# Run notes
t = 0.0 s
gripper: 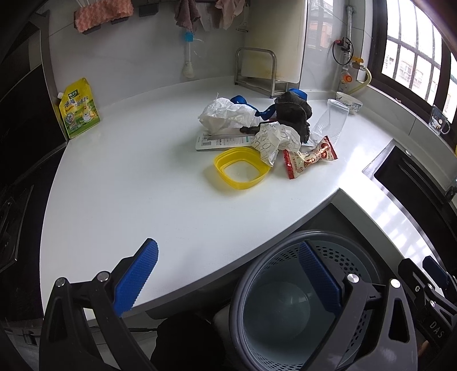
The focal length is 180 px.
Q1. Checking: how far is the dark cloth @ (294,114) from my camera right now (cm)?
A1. 26.2 centimeters

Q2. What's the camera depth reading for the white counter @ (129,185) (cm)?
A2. 23.5 centimeters

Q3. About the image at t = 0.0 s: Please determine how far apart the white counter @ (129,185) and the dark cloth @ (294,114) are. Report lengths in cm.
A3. 29.1 centimeters

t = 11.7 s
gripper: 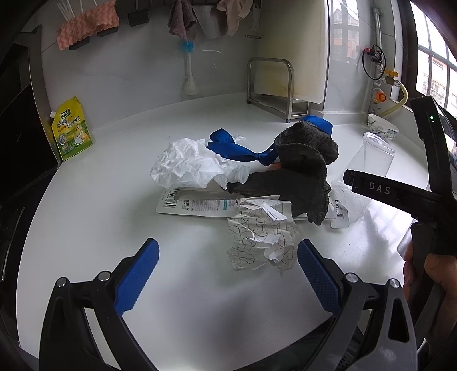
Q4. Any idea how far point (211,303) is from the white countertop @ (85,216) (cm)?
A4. 22.5 centimeters

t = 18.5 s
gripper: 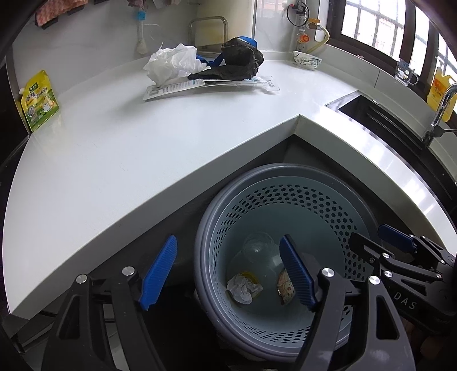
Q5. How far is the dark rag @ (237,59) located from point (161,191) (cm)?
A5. 25.6 centimeters

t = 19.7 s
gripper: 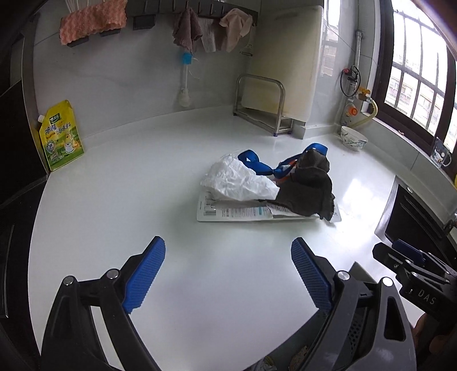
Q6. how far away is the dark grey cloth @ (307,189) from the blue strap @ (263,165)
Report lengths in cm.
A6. 7.7 centimeters

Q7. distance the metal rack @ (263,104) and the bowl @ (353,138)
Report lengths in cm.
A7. 33.6 centimeters

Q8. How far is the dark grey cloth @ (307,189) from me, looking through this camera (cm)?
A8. 24.3 centimeters

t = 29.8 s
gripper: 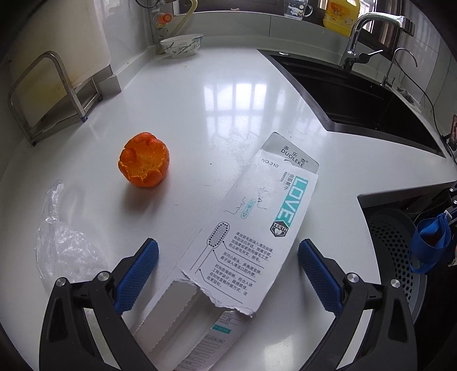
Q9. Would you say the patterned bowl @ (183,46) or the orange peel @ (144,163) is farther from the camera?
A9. the patterned bowl

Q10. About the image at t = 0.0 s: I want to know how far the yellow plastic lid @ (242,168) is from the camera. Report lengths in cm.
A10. 26.1 centimeters

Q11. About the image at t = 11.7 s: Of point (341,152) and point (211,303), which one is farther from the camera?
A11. point (341,152)

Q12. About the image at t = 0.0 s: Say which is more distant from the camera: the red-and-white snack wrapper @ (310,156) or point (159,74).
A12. point (159,74)

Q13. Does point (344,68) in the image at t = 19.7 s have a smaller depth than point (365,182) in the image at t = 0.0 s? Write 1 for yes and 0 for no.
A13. 0

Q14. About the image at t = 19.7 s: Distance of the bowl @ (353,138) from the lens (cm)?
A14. 47.6 centimeters

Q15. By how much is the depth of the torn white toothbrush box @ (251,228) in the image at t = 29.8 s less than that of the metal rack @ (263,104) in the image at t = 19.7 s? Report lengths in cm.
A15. 39.5 centimeters

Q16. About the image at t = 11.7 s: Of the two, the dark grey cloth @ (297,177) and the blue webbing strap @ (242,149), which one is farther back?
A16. the blue webbing strap

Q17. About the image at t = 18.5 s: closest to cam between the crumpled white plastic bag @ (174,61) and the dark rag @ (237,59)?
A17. the crumpled white plastic bag

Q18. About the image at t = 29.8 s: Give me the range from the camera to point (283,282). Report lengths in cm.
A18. 10.1 centimeters

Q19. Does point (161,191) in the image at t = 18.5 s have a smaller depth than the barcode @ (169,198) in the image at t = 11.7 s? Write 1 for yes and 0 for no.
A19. 1

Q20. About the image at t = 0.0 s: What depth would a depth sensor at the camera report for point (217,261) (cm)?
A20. 16.6 centimeters

